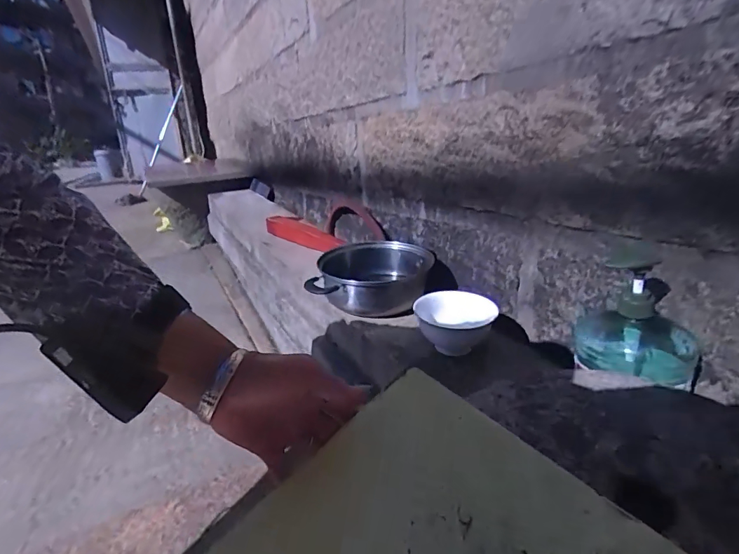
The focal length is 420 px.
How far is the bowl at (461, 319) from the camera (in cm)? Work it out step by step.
Opposite edges: (413, 313), (499, 313)
Physical size ≈ 13.4 cm
Size in the image = 499 − 413 = 86 px
Distance = focal length × physical size / size in the image = 420 × 13.4 / 86 = 65.4 cm
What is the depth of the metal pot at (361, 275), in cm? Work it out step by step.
Opposite edges: (304, 283), (426, 282)
Physical size ≈ 23.9 cm
Size in the image = √((426 − 304)² + (283 − 282)²) = 122 px
Distance = focal length × physical size / size in the image = 420 × 23.9 / 122 = 82.3 cm
